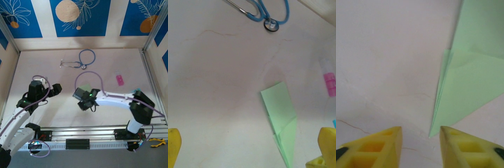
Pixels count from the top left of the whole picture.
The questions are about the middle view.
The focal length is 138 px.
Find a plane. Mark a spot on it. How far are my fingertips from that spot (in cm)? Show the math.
Where the fingertips would meet: at (249, 135), depth ≈ 9.4 cm
Plane: at (280, 119), depth ≈ 32.8 cm
Forward = object depth - fingertip depth = 32.8 - 9.4 = 23.4 cm
Right of the fingertips ≈ 7.8 cm
Down from the fingertips ≈ 5.0 cm
Total distance = √(forward² + right² + down²) = √(23.4² + 7.8² + 5.0²) = 25.2 cm
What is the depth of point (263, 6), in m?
0.397
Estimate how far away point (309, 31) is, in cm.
54.4
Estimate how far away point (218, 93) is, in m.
0.259
